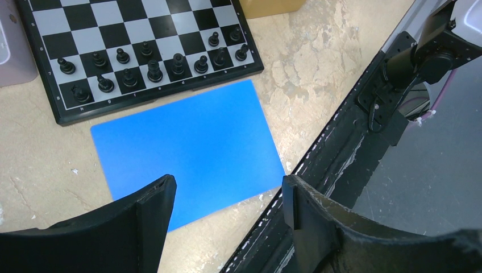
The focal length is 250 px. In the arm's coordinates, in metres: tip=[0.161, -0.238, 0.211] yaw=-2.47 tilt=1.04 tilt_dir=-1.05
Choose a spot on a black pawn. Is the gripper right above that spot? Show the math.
Black pawn: at (67, 67)
Where the gripper would land: (201, 183)
Error right in the picture ≈ -0.165 m
Error up in the picture ≈ 0.132 m
Picture right, in the arm's axes = (cos(yaw), sin(yaw)) = (cos(-2.47), sin(-2.47)) = (-0.783, -0.622)
Picture up, in the arm's axes = (-sin(yaw), cos(yaw)) = (0.622, -0.783)
Move = error right × picture right + error up × picture up = -0.165 × (-0.783, -0.622) + 0.132 × (0.622, -0.783) = (0.211, -0.001) m
Target = tip + move = (0.161, -0.238) + (0.211, -0.001) = (0.372, -0.239) m
Length of the move = √(0.211² + (-0.001)²) = 0.211 m
Lined up (within 0.02 m)? 0.211 ≥ 0.02, so no
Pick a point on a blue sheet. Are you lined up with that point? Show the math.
Blue sheet: at (199, 139)
Where the gripper would land: (201, 183)
Error right in the picture ≈ -0.005 m
Error up in the picture ≈ 0.059 m
Picture right, in the arm's axes = (cos(yaw), sin(yaw)) = (cos(-2.47), sin(-2.47)) = (-0.783, -0.622)
Picture up, in the arm's axes = (-sin(yaw), cos(yaw)) = (0.622, -0.783)
Move = error right × picture right + error up × picture up = -0.005 × (-0.783, -0.622) + 0.059 × (0.622, -0.783) = (0.041, -0.043) m
Target = tip + move = (0.161, -0.238) + (0.041, -0.043) = (0.202, -0.281) m
Length of the move = √(0.041² + (-0.043)²) = 0.059 m
Lined up (within 0.02 m)? 0.059 ≥ 0.02, so no
